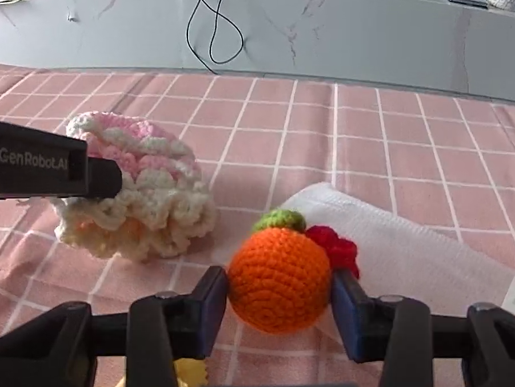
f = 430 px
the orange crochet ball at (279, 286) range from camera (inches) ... 4.6
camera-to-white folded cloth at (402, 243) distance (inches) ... 8.4
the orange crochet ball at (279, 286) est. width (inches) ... 1.2
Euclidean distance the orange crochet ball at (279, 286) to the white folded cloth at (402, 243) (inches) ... 4.5
